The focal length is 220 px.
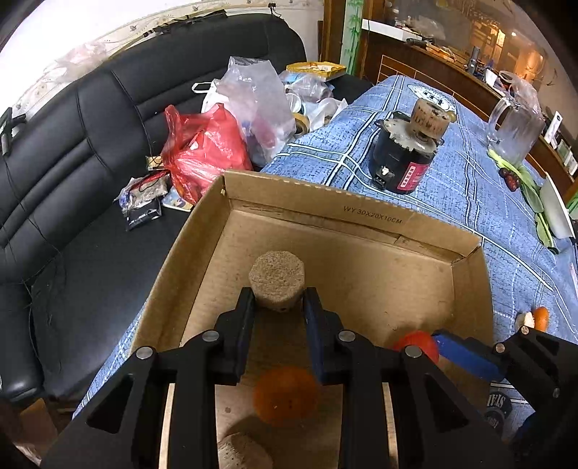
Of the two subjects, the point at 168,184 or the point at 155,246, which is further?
the point at 168,184

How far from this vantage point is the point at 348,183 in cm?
18.4

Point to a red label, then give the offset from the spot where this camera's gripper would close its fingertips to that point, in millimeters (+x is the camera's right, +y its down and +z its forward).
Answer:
(412, 176), offset (121, -89, 40)

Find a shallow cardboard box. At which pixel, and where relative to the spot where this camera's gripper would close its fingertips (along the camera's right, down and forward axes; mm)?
(372, 217), offset (60, -47, 3)

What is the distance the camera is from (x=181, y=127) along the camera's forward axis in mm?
466

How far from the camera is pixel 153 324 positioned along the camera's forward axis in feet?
0.294

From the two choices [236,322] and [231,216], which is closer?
[236,322]

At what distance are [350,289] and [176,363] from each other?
4.28 inches

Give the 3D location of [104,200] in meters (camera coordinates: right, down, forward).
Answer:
(-0.614, -0.129, 0.602)

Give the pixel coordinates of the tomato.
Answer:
(415, 341)

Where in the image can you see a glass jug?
[515, 126]

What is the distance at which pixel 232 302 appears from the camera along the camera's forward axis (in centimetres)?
12.5

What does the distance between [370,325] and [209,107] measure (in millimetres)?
722

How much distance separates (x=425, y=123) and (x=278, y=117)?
0.505 metres

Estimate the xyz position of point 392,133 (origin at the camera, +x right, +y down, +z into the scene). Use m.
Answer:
(0.097, -0.088, 0.157)

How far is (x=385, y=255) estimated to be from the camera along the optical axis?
0.148m

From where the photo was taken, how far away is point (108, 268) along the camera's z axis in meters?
0.511

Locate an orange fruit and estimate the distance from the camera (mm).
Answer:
(285, 395), 79 mm

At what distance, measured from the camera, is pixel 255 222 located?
0.154 meters

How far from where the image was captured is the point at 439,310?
129 millimetres

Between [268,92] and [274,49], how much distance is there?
55.6 centimetres
